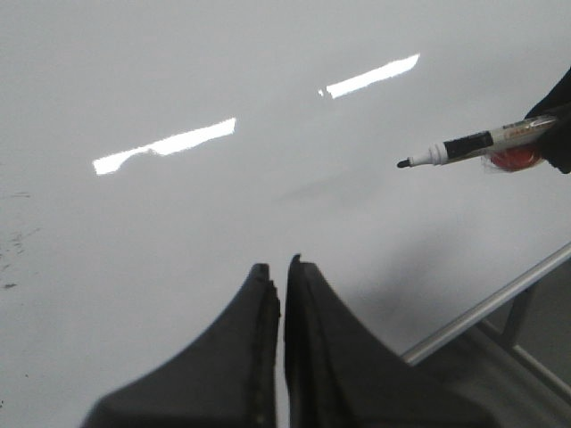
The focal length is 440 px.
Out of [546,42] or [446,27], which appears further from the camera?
[546,42]

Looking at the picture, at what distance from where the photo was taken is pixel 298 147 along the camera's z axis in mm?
409

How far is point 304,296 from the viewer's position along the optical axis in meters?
0.10

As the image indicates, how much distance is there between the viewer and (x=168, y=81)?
1.177 ft

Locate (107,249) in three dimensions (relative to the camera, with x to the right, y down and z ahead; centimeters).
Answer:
(-13.7, 4.2, 33.7)

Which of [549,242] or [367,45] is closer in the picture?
[367,45]

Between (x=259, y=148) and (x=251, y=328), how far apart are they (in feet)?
1.04

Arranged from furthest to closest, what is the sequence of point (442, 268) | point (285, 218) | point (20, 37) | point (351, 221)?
point (442, 268) → point (351, 221) → point (285, 218) → point (20, 37)

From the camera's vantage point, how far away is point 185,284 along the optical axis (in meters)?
0.36

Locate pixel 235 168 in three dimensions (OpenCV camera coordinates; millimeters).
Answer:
(-44, -22, 383)

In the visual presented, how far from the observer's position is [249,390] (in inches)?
2.39

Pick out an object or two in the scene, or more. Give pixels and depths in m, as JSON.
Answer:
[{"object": "board", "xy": [178, 223], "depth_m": 0.362}, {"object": "marker", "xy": [468, 145], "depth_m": 0.272}]

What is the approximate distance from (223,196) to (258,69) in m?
0.12

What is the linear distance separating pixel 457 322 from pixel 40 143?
0.44m

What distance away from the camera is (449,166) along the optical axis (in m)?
0.48

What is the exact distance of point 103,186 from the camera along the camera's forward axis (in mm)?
337

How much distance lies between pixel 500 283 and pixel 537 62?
0.884 ft

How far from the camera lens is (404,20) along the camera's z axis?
1.499 feet
